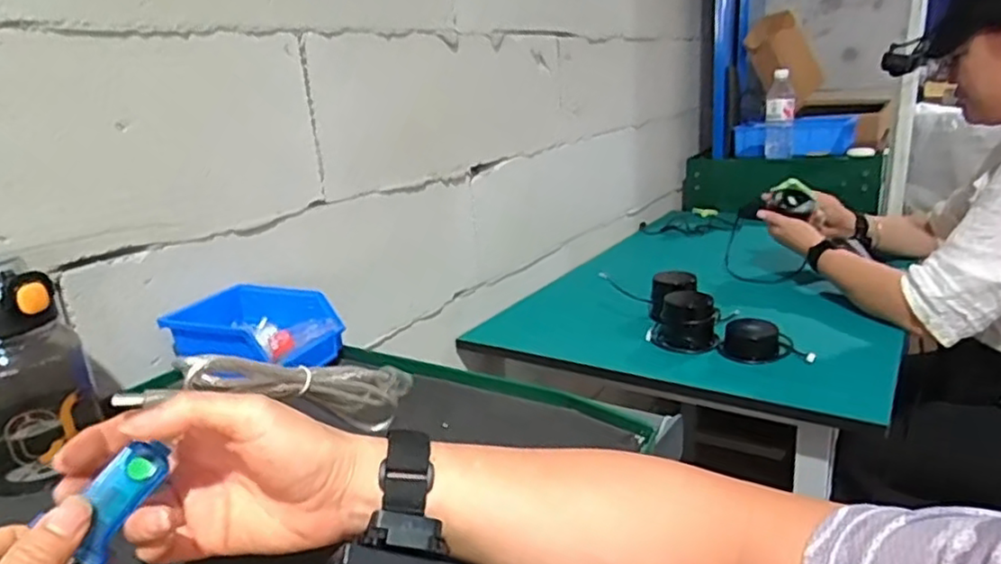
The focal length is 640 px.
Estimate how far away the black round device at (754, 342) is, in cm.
90.3
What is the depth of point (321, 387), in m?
0.356
